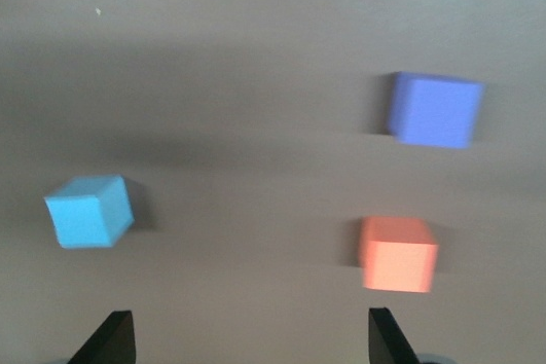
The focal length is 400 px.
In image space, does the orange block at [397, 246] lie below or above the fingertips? above
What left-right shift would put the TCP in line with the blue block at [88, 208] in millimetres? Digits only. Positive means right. -183
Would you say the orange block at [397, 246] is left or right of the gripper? right
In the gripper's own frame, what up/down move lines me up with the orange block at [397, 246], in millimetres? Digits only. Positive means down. 47
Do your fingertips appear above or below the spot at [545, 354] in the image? above
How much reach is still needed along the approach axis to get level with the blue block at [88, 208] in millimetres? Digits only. 249
